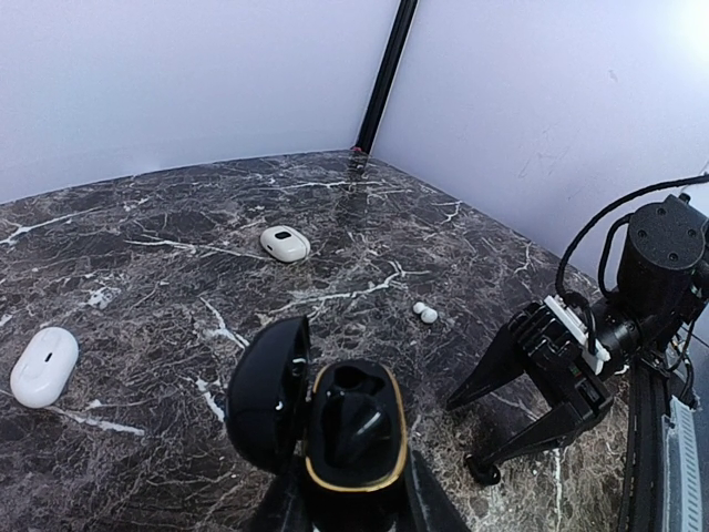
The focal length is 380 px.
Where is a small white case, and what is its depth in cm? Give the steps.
Position in the image: (281, 241)
Edge pixels: (266, 231), (304, 256)
Size in the image = sqrt((304 - 266)^2 + (256 - 231)^2) = 45 px
Real size ≈ 5.2 cm
Distance from the camera = focal length * real size / size in the image = 380 * 5.2 / 45 = 43.9 cm
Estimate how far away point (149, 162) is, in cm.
52.8
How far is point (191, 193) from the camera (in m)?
0.487
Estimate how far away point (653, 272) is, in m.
0.182
